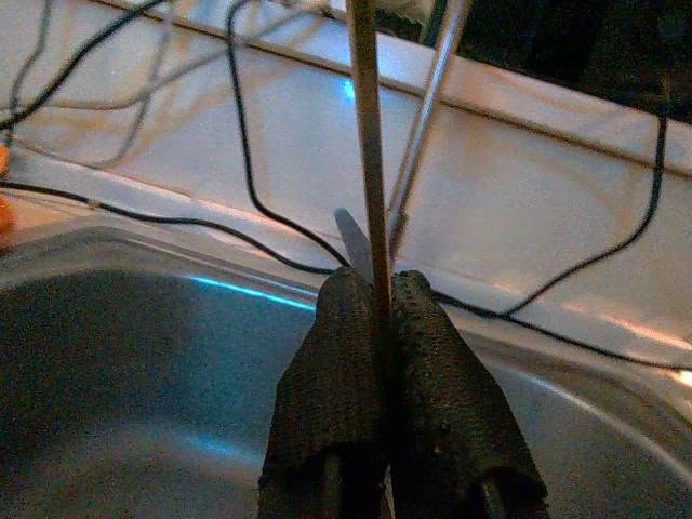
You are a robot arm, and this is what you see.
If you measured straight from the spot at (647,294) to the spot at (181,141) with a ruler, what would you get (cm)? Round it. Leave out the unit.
50
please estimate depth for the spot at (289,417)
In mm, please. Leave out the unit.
62
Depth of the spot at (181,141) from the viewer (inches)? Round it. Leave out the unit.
17
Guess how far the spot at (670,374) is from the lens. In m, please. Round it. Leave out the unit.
0.44
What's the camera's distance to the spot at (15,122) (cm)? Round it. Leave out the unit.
38
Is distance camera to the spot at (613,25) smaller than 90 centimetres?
Yes
